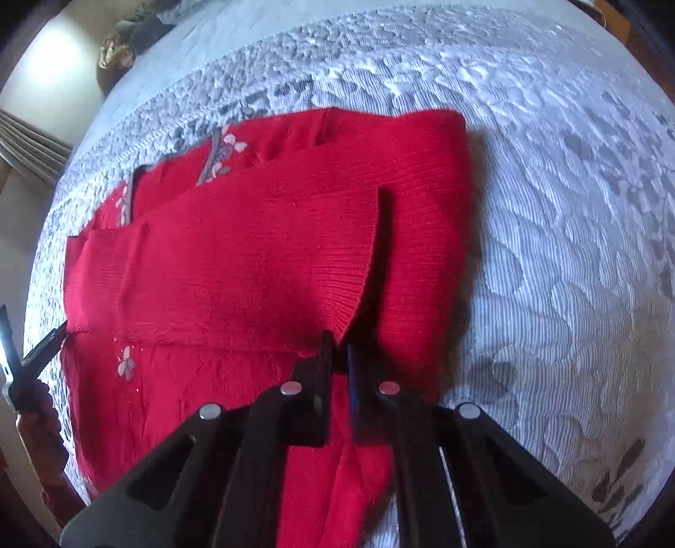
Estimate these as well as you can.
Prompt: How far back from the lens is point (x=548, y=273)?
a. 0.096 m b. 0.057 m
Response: a. 0.096 m

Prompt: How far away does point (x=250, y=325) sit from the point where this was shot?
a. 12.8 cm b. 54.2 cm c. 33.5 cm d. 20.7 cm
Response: a. 12.8 cm

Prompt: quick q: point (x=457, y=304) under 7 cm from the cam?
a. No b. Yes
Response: a. No

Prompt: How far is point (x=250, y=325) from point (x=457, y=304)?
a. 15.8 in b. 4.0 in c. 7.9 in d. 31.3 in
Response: b. 4.0 in

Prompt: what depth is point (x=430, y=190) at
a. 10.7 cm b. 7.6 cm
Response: a. 10.7 cm

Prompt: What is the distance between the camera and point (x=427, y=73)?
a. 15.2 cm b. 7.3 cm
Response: a. 15.2 cm

